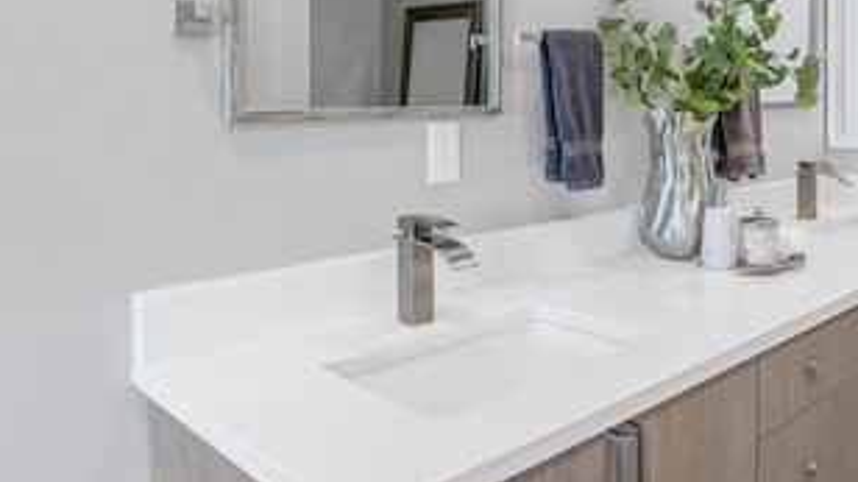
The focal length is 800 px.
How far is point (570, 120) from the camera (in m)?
1.667
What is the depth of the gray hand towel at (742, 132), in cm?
210.0
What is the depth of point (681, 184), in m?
1.824
